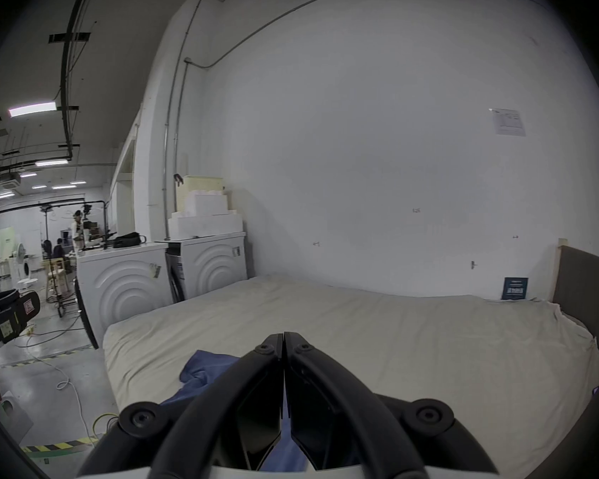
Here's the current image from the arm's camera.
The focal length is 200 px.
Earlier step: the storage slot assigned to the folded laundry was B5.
Let me know the depth of the spot at (288, 91).
Answer: 1.345 m
what's the real distance the spot seen at (204, 371) to the spot at (288, 91)
Answer: 1.821 m
Estimate depth: the spot seen at (204, 371).
Answer: 0.446 m
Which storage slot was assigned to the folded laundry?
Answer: The folded laundry was assigned to slot B5.
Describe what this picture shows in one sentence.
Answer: A black gripper reaches over a bed with a beige sheet and a crumpled blue cloth on it, with white appliances and a workshop-like space in the background.
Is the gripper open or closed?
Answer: The gripper looks closed, with its fingertips together.
Compute the depth of the spot at (145, 351) in camera coordinates.
Answer: 0.501 m
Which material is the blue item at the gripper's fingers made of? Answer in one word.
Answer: Fabric
